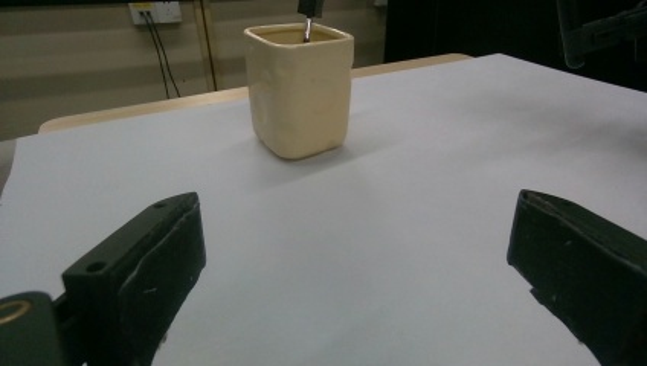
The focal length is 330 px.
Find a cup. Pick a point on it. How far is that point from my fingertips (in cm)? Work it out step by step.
Where the fingertips would meet: at (352, 205), depth ≈ 11.4 cm
Cup: at (298, 70), depth ≈ 26.7 cm
Forward = object depth − fingertip depth = 26.7 − 11.4 = 15.3 cm
Right of the fingertips ≈ -3.1 cm
Down from the fingertips ≈ -9.8 cm
Straight-line distance = √(forward² + right² + down²) = √(15.3² + (-3.1)² + (-9.8)²) = 18.4 cm
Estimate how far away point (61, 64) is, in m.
1.13
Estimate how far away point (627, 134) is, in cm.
39.2
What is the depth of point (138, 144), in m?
0.34
